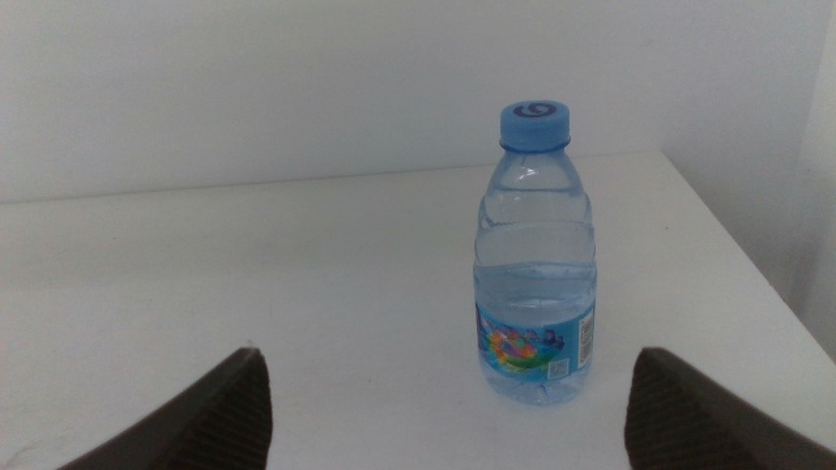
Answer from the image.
Prompt: From the wrist cam's point of view, where is the blue cap at (532, 119) relative to the gripper's aim, horizontally and vertically?
Response: Right by 4.2 cm, up by 2.9 cm

Prompt: Is the bottle at (536, 269) on the gripper's right or left side?
Response: Right

Prompt: The blue cap at (532, 119) — depth?
Response: About 25.3 cm

Prompt: Forward distance along the gripper's axis, fingertips to the bottle at (536, 269)?
Response: About 16.2 cm

